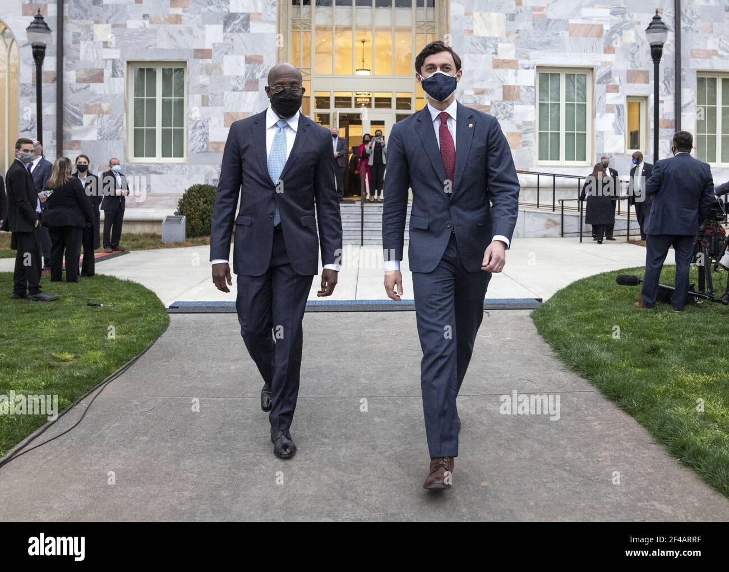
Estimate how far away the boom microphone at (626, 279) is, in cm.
1020.3
